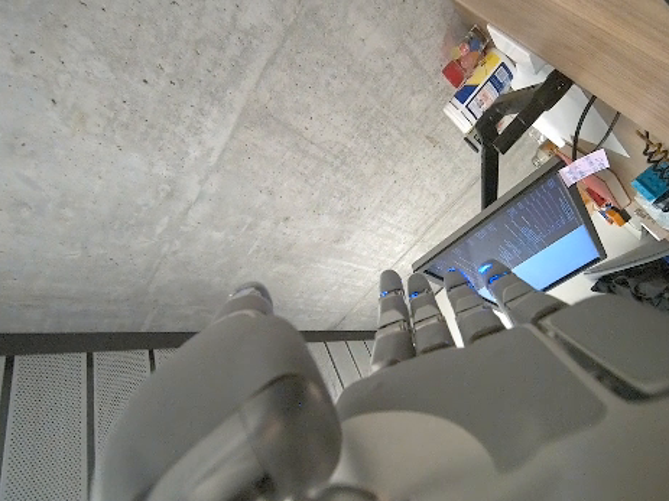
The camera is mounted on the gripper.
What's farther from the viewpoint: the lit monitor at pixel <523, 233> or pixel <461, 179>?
Pixel <461, 179> is further.
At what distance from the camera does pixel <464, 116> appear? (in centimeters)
Roughly 97.5 cm.
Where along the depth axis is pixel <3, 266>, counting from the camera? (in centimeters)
Somewhere near 104.0 cm.
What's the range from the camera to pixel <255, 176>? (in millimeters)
Maybe 1138 mm.
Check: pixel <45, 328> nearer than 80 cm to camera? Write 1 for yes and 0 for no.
0
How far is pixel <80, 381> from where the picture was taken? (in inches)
That's 48.0 in.
